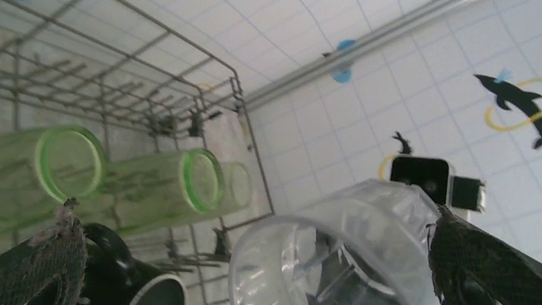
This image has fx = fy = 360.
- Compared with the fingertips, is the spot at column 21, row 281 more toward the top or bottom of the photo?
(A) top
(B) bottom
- B
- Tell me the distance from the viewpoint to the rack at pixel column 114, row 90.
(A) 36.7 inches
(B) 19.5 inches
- B
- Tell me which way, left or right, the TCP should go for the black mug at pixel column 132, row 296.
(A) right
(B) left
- B
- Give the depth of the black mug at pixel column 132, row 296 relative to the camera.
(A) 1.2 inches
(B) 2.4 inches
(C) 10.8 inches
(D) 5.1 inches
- C
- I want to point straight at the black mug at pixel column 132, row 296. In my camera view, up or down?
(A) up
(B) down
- B
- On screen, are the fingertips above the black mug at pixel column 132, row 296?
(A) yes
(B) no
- A
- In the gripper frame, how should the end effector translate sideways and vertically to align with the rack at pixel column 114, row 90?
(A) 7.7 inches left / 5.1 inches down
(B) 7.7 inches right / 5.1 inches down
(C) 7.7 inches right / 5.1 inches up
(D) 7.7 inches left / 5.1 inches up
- A
